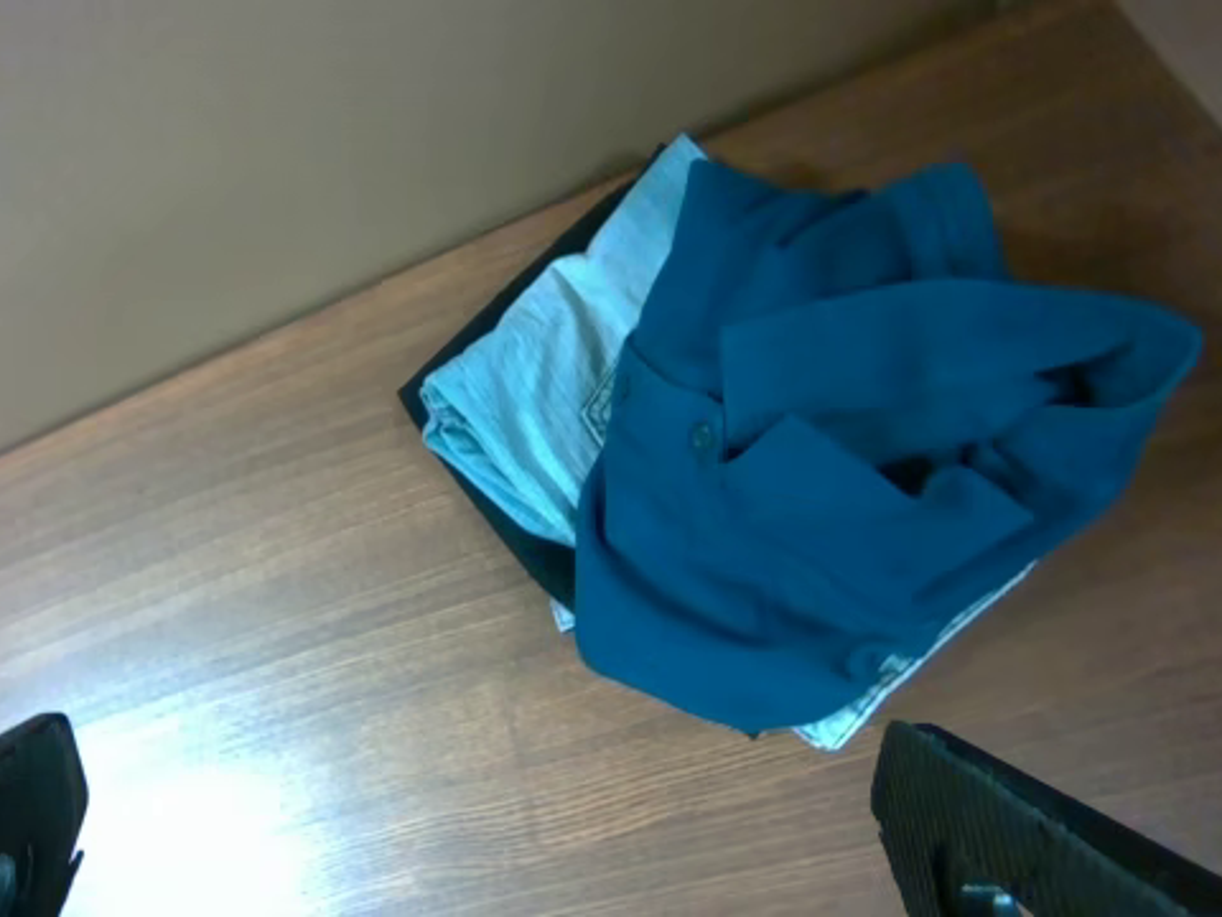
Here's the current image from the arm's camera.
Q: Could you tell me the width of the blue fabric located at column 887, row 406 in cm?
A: The blue fabric located at column 887, row 406 has a width of 20.3 centimeters.
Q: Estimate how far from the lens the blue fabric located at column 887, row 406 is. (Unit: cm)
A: Looking through the camera, the blue fabric located at column 887, row 406 is about 32.3 centimeters away.
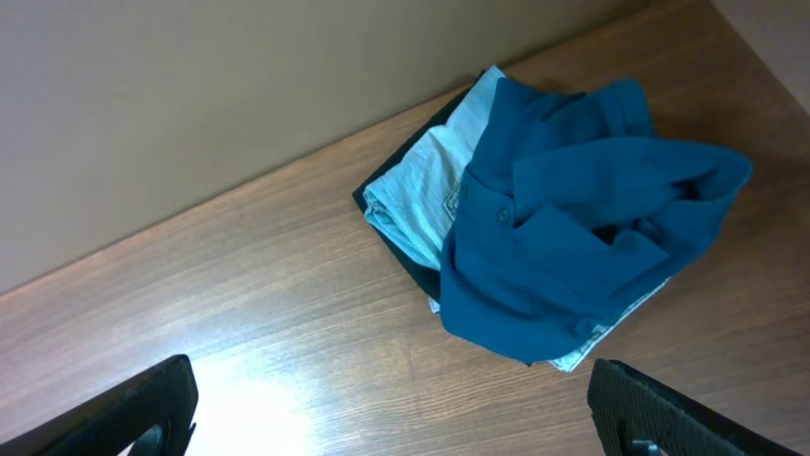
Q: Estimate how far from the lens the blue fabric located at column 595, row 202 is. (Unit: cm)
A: Looking through the camera, the blue fabric located at column 595, row 202 is about 32.4 centimeters away.
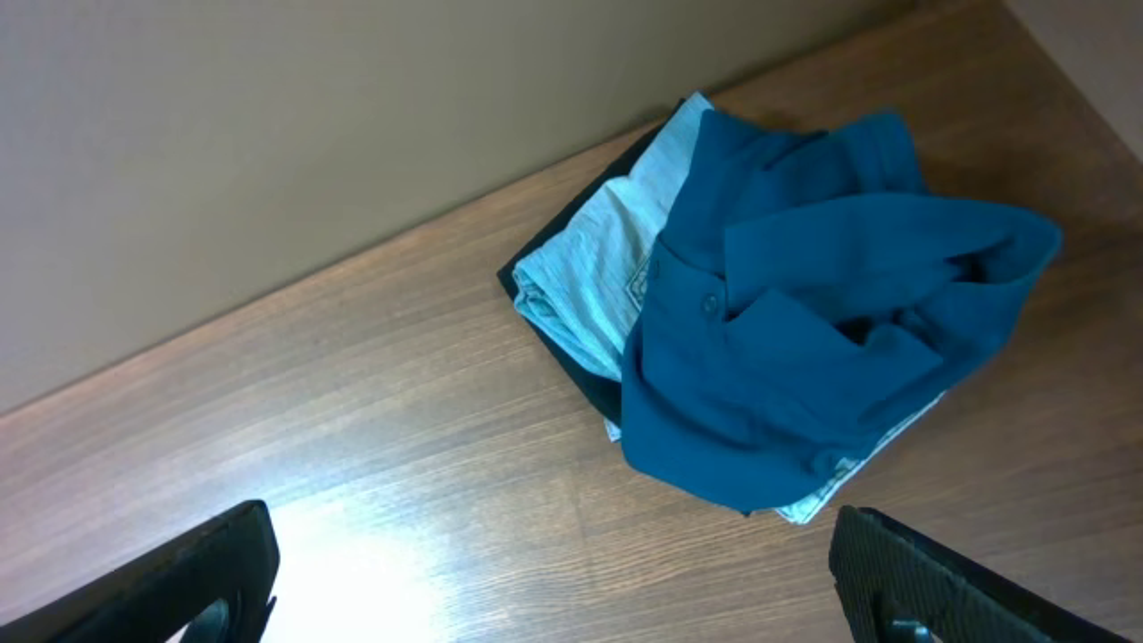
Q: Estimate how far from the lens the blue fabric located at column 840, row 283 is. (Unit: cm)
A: Looking through the camera, the blue fabric located at column 840, row 283 is about 32.4 centimeters away.
